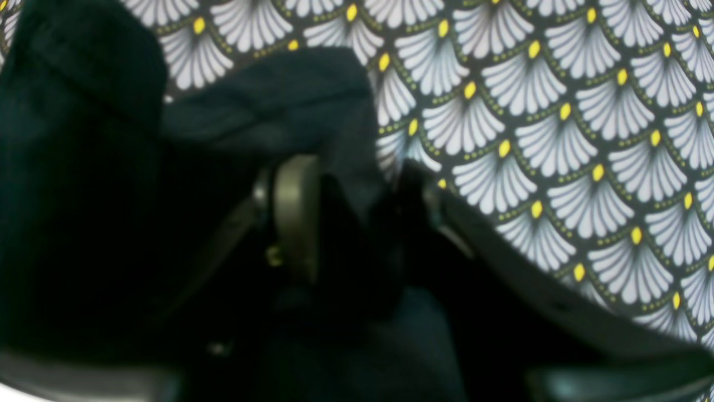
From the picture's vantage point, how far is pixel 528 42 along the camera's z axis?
0.164 metres

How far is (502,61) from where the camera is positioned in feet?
0.543

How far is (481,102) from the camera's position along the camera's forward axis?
0.167 metres
